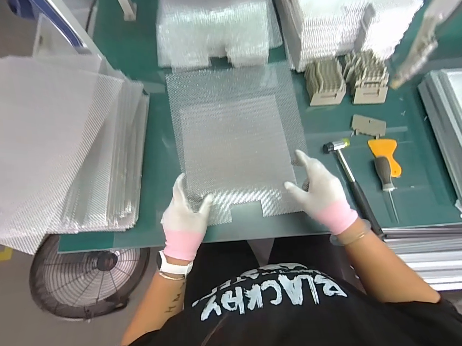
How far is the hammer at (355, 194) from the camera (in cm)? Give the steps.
Edge pixels: (343, 138), (381, 238)
True size across the view ≈ 26.0 cm
Size in the image = √((381 - 343)² + (238 - 138)²) = 107 px
Focal length ≈ 200 px
Depth = focal length · true size / size in the image = 200 · 26.0 / 107 = 48.6 cm
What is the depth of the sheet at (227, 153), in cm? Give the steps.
Edge pixels: (205, 69), (230, 222)
True size across the view ≈ 33.2 cm
Size in the image = √((230 - 205)² + (222 - 69)²) = 155 px
Depth = focal length · true size / size in the image = 200 · 33.2 / 155 = 42.8 cm
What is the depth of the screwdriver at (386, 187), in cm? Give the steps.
Edge pixels: (380, 156), (397, 222)
True size across the view ≈ 16.6 cm
Size in the image = √((397 - 380)² + (222 - 156)²) = 68 px
Depth = focal length · true size / size in the image = 200 · 16.6 / 68 = 48.8 cm
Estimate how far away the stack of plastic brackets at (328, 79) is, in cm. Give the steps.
Edge pixels: (325, 58), (325, 105)
True size across the view ≈ 13.1 cm
Size in the image = 105 - 58 = 47 px
Depth = focal length · true size / size in the image = 200 · 13.1 / 47 = 55.7 cm
